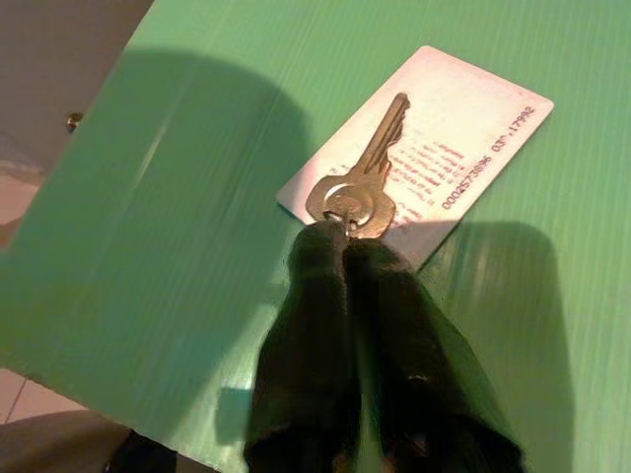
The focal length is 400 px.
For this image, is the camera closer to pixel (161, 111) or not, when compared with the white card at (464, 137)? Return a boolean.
False

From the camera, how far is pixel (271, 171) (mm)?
129

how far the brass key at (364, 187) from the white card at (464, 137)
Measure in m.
0.034

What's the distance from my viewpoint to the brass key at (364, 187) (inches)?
4.7

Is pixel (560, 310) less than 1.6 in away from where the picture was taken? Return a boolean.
False

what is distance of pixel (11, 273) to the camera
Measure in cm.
13.1

